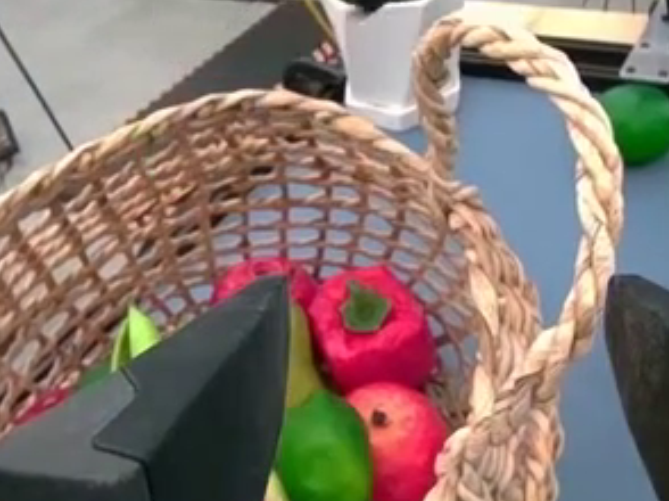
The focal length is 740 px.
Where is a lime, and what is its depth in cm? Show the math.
Location: (649, 124)
Endpoints: (626, 84), (661, 156)
Apparent span = √((661 - 626)² + (156 - 84)²) = 80 px
True span ≈ 6.8 cm
Distance from the camera = focal length · true span / apparent span = 740 · 6.8 / 80 = 62.9 cm
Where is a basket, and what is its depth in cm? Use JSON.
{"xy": [244, 176], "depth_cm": 44.1}
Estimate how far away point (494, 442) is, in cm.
20.7
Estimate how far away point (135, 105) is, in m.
2.716
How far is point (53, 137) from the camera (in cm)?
261.7
